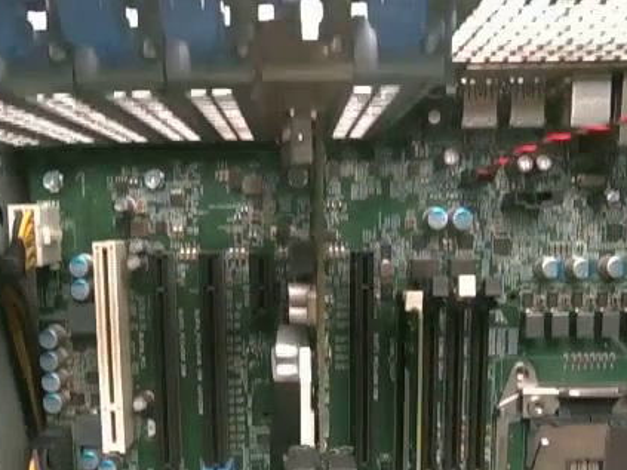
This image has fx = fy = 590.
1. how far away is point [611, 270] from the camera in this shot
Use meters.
roughly 0.236 m
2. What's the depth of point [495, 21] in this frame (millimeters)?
roughly 163 mm
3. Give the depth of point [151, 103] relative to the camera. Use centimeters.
roughly 15.4 cm
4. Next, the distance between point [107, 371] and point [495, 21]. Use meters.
roughly 0.182 m
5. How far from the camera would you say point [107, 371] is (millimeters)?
roughly 224 mm
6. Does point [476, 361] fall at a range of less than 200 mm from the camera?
no
